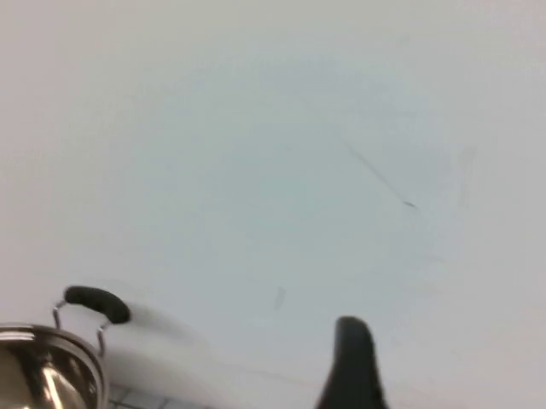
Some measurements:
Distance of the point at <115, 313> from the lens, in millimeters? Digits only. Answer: 505
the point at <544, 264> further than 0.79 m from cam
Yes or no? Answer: no
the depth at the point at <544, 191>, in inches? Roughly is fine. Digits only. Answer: 13
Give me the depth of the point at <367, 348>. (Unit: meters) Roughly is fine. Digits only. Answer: 0.10
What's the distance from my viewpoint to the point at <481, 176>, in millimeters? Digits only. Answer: 326
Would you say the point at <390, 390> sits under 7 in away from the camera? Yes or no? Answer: no
